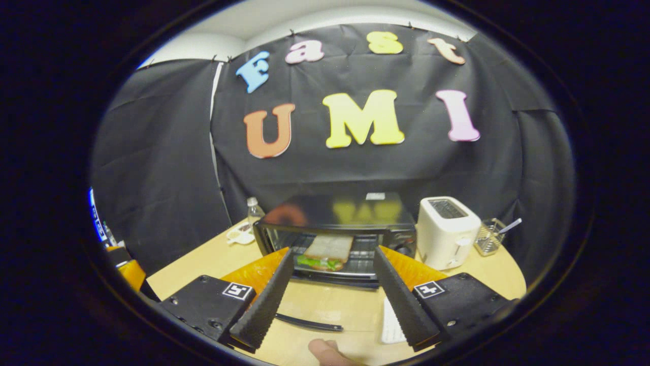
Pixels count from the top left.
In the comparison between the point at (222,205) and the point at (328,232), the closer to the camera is the point at (328,232).
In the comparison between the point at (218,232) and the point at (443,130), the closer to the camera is the point at (443,130).
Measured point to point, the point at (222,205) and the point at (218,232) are 22.2 cm apart.
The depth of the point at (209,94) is 62.8 cm.
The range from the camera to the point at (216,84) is 65.6 cm.
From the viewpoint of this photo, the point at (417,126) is 58.8 cm away.
